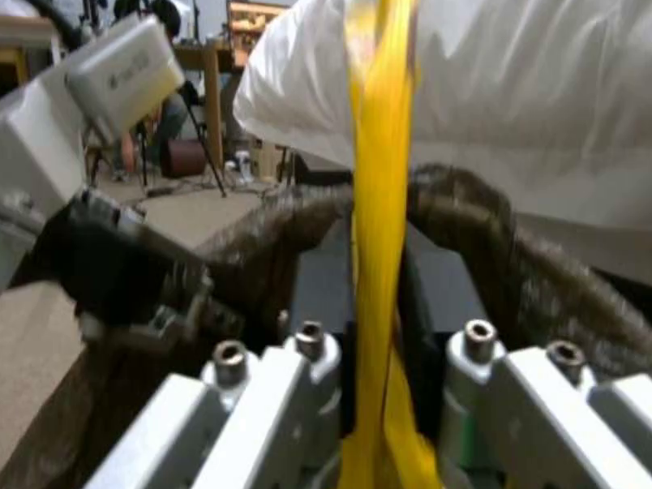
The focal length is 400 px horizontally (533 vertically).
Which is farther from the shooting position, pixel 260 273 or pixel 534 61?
pixel 534 61

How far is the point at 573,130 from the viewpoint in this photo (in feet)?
0.841

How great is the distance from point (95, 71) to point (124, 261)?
0.061 m

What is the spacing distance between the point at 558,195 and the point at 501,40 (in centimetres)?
10.0

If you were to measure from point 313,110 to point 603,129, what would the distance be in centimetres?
46.3

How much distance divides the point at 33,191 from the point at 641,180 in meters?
0.296

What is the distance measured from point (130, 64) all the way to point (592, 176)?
27.3 cm

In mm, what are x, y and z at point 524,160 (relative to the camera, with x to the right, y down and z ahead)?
(156, -50, 302)

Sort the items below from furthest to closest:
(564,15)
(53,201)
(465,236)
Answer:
(564,15)
(465,236)
(53,201)

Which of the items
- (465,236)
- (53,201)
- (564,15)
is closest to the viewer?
(53,201)

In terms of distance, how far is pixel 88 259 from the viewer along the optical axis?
0.475 ft

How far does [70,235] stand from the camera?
0.462 feet

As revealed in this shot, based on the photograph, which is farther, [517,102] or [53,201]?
[517,102]

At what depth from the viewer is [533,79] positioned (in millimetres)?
280

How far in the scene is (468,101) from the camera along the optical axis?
337 millimetres

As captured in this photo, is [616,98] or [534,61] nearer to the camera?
[616,98]

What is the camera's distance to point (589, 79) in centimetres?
24.1

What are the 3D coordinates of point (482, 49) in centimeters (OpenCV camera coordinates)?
(12.8, -11.9, 31.7)

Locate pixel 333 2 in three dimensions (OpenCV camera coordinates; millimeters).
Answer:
(12, -262, 574)

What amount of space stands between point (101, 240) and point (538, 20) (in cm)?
29.1

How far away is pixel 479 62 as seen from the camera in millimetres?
320

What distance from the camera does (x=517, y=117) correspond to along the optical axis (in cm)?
29.7

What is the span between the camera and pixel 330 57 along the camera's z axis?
0.585 meters
